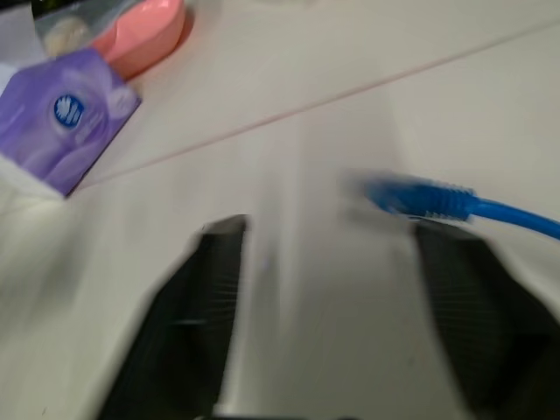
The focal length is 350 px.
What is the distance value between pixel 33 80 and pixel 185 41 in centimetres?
14.4

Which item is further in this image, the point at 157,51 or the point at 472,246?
the point at 157,51

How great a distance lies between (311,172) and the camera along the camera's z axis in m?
0.175

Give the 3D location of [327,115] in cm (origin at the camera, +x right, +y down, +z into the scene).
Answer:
(2.9, -5.4, 19.4)

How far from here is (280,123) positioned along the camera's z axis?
208mm

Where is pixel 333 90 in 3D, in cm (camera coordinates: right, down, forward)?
(3.4, -7.1, 20.3)

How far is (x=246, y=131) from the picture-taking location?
0.217 m

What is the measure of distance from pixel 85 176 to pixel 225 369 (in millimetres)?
271

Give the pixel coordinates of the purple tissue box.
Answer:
(65, 109)

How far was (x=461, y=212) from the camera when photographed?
10.5 cm

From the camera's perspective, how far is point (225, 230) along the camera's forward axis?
0.089m

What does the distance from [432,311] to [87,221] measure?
9.00 inches

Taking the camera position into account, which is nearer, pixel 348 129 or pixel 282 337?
pixel 282 337

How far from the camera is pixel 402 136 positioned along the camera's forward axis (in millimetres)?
164

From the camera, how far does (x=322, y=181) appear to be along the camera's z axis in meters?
0.168

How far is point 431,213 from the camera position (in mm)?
110

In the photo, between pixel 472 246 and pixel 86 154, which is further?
pixel 86 154

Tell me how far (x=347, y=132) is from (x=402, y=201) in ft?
0.243
